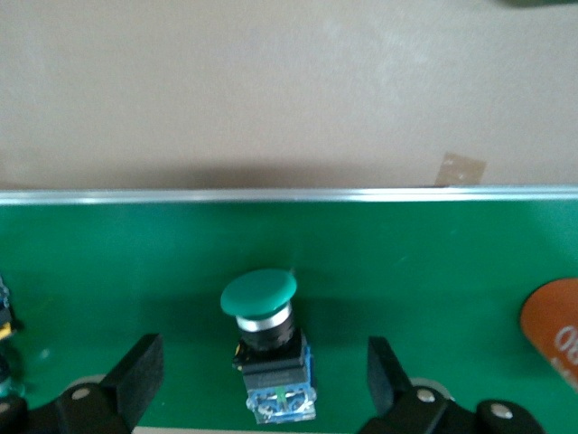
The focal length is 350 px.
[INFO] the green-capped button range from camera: 182 millimetres
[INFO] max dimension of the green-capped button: 41 millimetres
